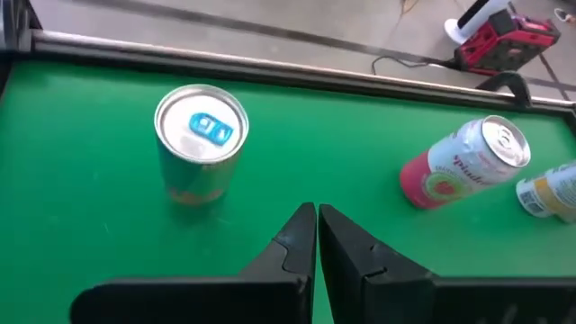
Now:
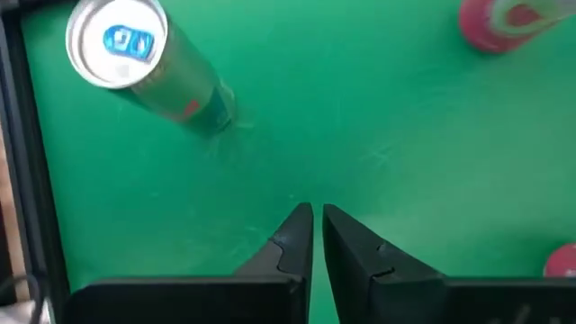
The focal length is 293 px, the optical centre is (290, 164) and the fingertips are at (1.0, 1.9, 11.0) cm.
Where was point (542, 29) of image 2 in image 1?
[452, 199]
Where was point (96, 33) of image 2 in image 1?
[183, 112]
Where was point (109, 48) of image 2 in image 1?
[192, 127]
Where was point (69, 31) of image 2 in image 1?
[163, 101]
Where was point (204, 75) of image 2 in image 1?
[233, 170]
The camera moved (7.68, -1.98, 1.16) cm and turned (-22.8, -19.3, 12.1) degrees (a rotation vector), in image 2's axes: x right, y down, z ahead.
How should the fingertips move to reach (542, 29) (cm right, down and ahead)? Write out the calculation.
Same point in image 1: (452, 199)
Lens distortion: small
Corrected for the turn = (452, 199) rotated by (22.8, 19.3, -12.1) degrees = (629, 8)
Parallax in x = 629 - 542 = 87 px
Pixels from centre = 629 - 290 = 339 px
Depth = (focal length * move right - pixels from centre * move ahead) / parallax = (293 * 7.68 - 339 * 1.16) / 87 = (2250.24 - 393.24) / 87 = 1857 / 87 = 21.3 cm
Right of the camera ≈ 18.6 cm
Down from the camera ≈ -10.0 cm
Offset = (right, down, depth) - fingertips = (18.6, -10.0, 21.3) - (1.0, 1.9, 11.0) = (17.6, -11.9, 10.3) cm
Would the fingertips close on that exact spot? no
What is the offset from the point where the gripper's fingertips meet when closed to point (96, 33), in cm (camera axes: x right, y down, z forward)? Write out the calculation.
Same point in image 1: (183, 112)
Lens distortion: small
Corrected for the turn = (183, 112) rotated by (22.8, 19.3, -12.1) degrees = (257, 1)
Parallax in x = 257 - 96 = 161 px
Pixels from centre = 257 - 290 = -33 px
Depth = (focal length * move right - pixels from centre * move ahead) / parallax = (293 * 7.68 - (-33) * 1.16) / 161 = (2250.24 - (-38.28)) / 161 = 2288.52 / 161 = 14.2 cm
Right of the camera ≈ -9.6 cm
Down from the camera ≈ -6.5 cm
Offset = (right, down, depth) - fingertips = (-9.6, -6.5, 14.2) - (1.0, 1.9, 11.0) = (-10.6, -8.4, 3.2) cm
Would the fingertips close on that exact spot? no
